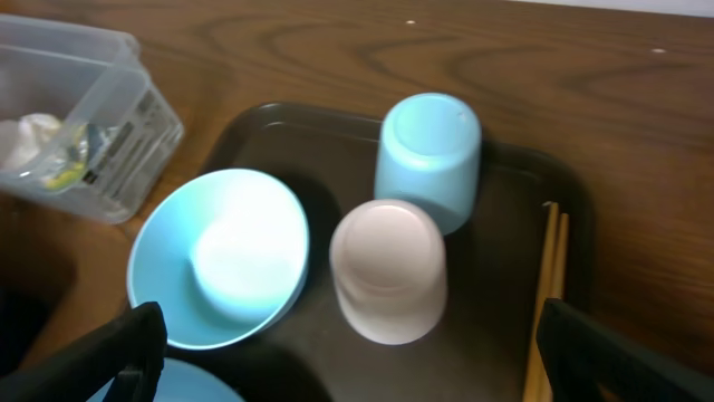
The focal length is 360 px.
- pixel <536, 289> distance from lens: 24.0 cm
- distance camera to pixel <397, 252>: 17.7 cm
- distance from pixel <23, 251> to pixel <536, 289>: 40.8 cm
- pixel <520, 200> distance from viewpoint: 27.0 cm
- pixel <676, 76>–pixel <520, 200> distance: 18.8 cm
